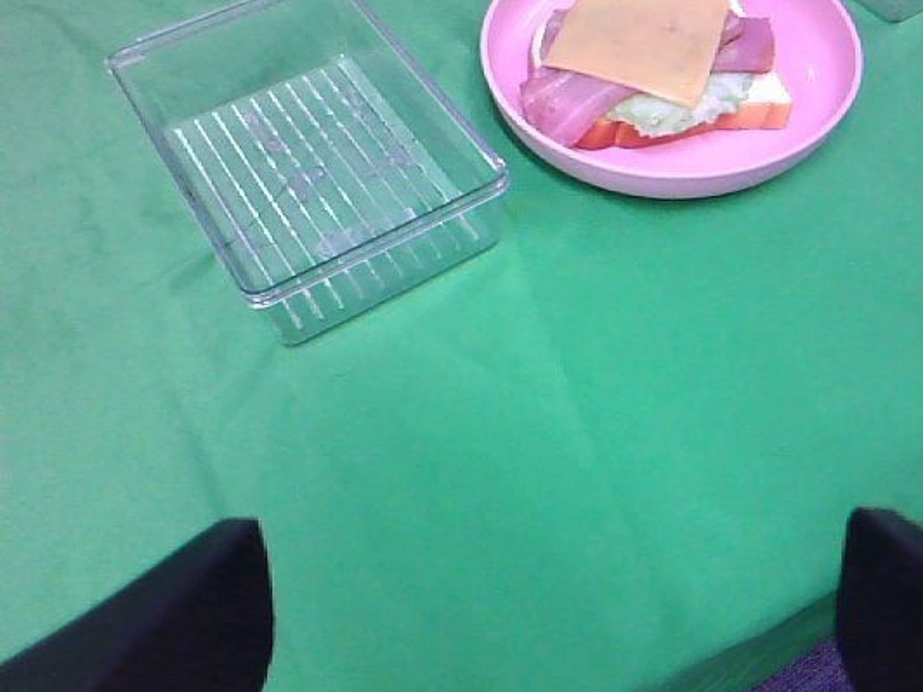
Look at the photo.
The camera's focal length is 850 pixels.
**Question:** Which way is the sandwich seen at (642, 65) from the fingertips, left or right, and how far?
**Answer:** Just about 54 millimeters to the right.

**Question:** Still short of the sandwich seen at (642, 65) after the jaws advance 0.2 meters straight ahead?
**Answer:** Yes

